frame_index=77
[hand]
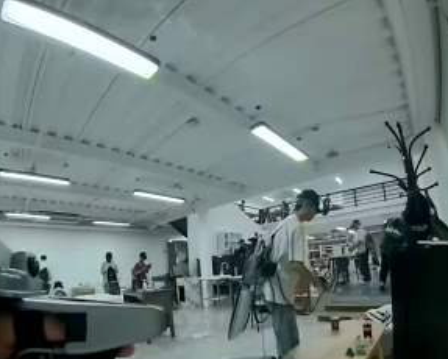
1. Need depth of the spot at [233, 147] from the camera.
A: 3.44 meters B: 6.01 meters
A
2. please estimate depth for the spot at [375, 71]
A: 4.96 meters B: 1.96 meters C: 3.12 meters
B
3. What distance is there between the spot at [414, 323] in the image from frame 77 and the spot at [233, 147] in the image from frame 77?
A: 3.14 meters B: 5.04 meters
A
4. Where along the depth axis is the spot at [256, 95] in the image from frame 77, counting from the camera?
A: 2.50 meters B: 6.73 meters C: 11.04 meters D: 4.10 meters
A
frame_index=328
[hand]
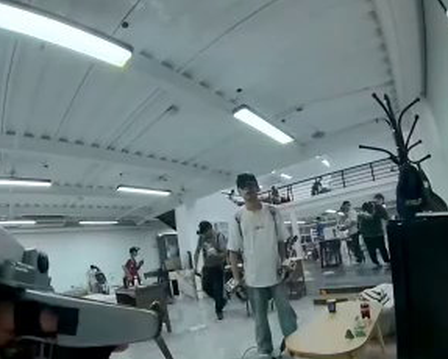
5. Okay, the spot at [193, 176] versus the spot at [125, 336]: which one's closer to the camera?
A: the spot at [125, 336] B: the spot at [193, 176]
A
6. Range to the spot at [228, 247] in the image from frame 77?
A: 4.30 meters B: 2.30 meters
A
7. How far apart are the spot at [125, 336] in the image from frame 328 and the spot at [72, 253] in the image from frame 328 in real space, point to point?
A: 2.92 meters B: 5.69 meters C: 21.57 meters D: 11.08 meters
B
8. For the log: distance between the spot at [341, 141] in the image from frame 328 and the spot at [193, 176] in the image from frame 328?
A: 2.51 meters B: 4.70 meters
A
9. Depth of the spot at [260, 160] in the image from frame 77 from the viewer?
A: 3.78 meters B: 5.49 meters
A
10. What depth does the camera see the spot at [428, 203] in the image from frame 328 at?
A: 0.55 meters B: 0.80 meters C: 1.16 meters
B
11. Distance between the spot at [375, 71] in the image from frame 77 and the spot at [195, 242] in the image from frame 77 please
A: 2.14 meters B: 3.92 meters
B
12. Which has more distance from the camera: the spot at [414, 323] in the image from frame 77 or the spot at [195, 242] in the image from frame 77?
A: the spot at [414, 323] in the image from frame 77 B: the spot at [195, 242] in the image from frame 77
B
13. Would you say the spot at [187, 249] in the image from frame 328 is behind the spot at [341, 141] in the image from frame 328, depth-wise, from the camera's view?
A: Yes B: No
A
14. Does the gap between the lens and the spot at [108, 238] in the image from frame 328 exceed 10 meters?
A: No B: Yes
A
